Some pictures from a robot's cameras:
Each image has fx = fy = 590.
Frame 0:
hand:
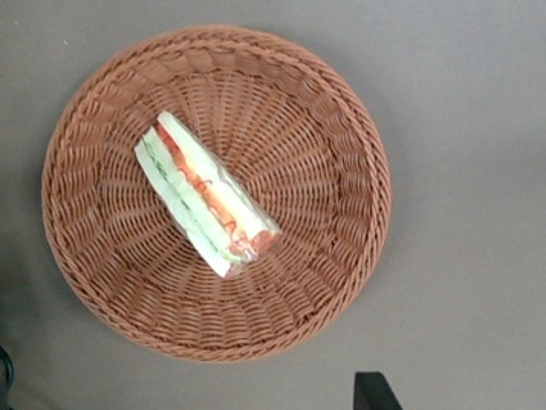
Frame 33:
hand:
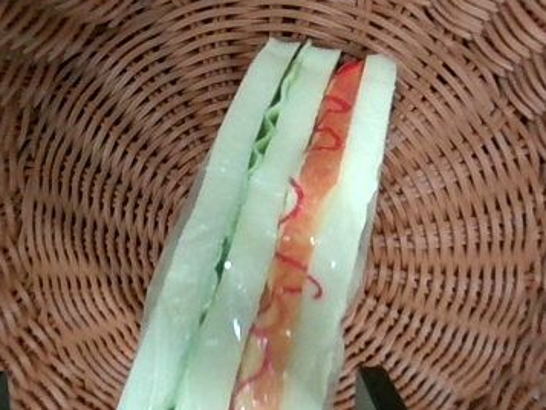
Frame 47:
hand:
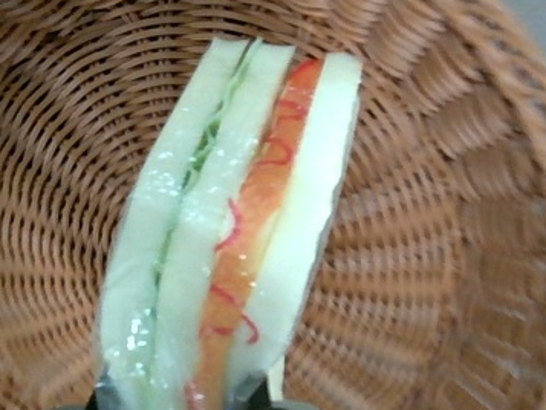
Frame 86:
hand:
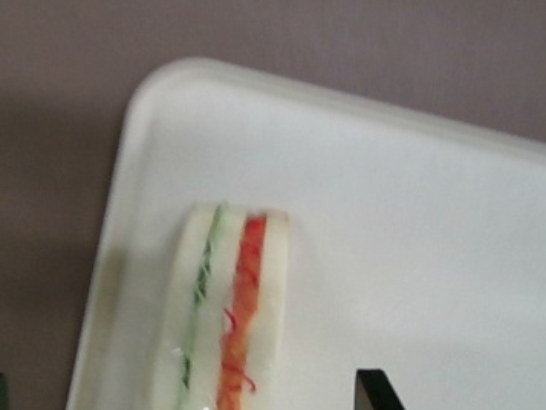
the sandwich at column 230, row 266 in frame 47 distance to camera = 5.6 inches.
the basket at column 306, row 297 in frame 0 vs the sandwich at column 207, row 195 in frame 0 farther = The basket.
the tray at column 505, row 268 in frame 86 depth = 12.1 inches.
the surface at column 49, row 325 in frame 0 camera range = 22.9 inches.
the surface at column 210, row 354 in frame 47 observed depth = 5.4 inches.
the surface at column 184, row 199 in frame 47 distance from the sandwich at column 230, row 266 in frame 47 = 0.8 inches.
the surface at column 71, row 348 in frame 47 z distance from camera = 10.6 inches.
